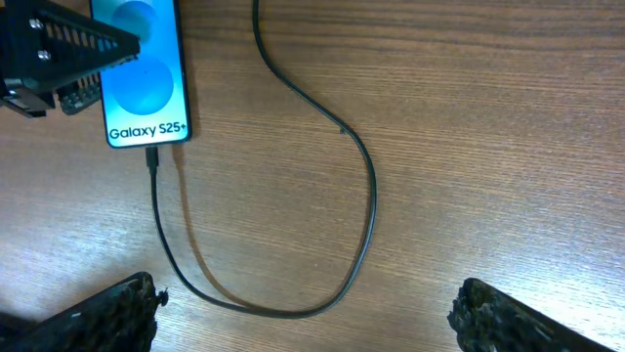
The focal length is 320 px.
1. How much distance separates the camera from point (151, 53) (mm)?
289 mm
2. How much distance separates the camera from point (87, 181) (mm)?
333 mm
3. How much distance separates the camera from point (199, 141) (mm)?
296 mm
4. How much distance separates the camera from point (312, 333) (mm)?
271 mm
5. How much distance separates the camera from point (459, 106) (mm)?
237 mm
